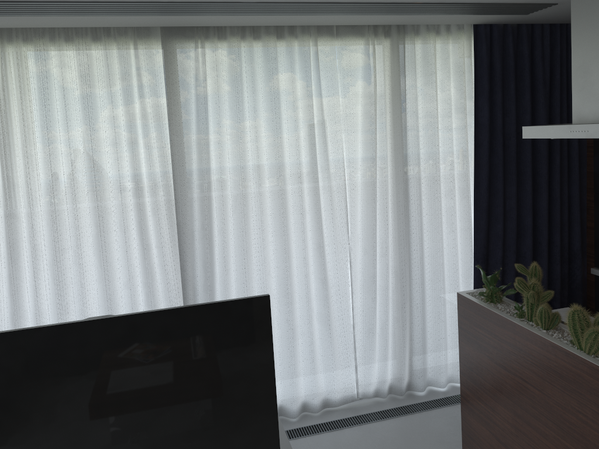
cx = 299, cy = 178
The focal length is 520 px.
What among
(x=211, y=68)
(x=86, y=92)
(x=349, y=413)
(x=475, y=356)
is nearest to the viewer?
(x=475, y=356)

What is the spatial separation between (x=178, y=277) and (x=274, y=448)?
144 centimetres

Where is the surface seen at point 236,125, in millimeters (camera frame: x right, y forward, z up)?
(-387, 3181, 327)

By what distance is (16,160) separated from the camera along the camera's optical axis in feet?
9.70

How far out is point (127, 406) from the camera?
1861 mm

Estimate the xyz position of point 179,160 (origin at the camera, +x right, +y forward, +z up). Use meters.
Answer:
(-0.73, 3.14, 0.11)

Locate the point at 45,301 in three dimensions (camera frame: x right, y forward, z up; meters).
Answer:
(-1.50, 3.06, -0.73)

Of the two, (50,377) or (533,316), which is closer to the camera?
(50,377)

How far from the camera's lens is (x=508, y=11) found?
311 cm

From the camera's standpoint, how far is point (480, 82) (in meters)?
3.57

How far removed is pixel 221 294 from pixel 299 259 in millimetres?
549

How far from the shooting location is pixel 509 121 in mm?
3644

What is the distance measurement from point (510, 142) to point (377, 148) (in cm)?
98

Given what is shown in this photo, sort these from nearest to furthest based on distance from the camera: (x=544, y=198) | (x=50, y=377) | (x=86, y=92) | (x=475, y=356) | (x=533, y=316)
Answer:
(x=50, y=377) → (x=533, y=316) → (x=475, y=356) → (x=86, y=92) → (x=544, y=198)

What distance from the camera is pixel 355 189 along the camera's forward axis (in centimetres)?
345

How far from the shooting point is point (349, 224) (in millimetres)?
3447

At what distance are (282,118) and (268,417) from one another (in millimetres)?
1861

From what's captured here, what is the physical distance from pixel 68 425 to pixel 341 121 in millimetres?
2284

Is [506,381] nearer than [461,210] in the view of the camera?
Yes

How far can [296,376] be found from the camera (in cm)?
341

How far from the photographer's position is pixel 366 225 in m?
3.49

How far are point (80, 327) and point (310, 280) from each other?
1823 millimetres

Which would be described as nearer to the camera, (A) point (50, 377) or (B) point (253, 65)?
(A) point (50, 377)
